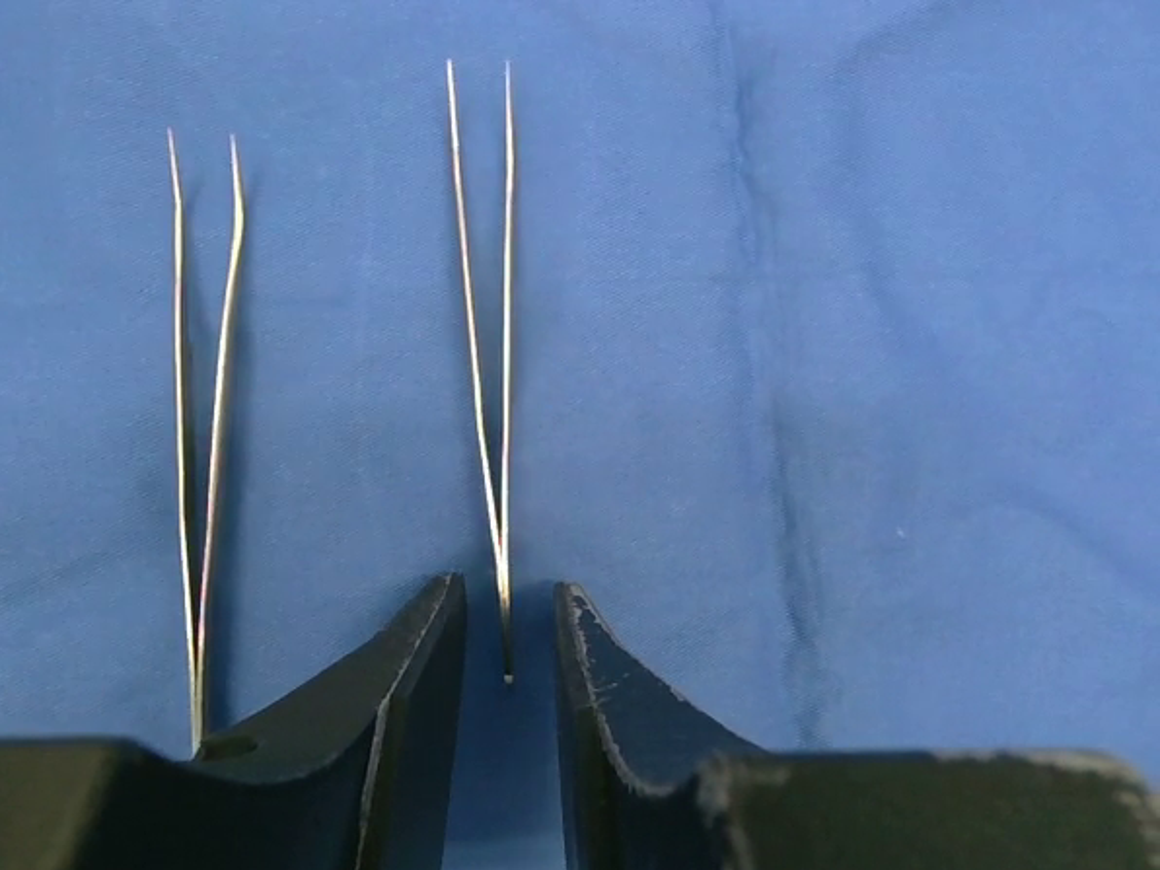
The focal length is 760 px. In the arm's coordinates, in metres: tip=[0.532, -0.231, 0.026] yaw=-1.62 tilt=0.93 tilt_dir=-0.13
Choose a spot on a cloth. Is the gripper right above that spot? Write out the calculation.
Cloth: at (837, 273)
Spot straight below the gripper: (507, 598)
Error right in the image: about 0.070 m
Error up in the image: about 0.069 m
Image right, in the arm's axes = (cos(yaw), sin(yaw)) = (cos(-1.62), sin(-1.62)) = (-0.049, -0.999)
Image up, in the arm's axes = (-sin(yaw), cos(yaw)) = (0.999, -0.049)
Move = error right * image right + error up * image up = 0.070 * (-0.049, -0.999) + 0.069 * (0.999, -0.049) = (0.066, -0.073) m
Goal = tip + move = (0.532, -0.231) + (0.066, -0.073) = (0.598, -0.304) m
Distance to move = sqrt(0.066^2 + (-0.073)^2) = 0.098 m
Lined up (within 0.02 m)? 0.098 >= 0.02, so no
